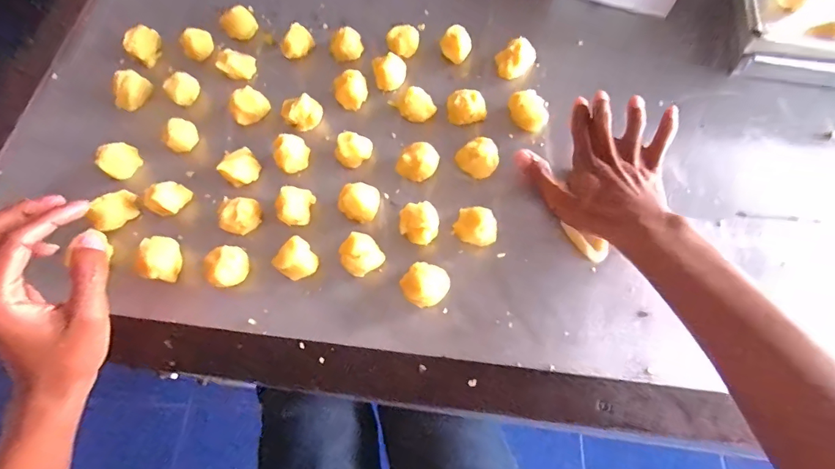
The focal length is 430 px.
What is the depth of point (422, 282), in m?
0.33
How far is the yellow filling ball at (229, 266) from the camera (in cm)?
35.0
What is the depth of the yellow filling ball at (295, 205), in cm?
36.8
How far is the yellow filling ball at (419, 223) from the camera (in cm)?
36.1
